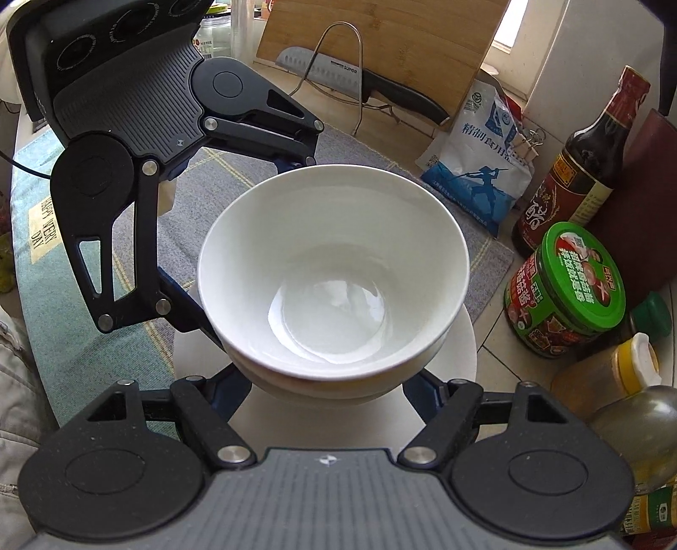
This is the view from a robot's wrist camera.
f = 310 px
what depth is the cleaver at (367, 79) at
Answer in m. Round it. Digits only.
0.34

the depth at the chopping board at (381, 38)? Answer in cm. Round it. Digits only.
32

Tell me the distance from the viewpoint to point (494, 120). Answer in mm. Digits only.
293

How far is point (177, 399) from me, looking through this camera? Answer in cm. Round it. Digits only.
8

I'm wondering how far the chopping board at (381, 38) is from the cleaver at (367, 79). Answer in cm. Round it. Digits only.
7

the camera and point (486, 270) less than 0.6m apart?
Yes

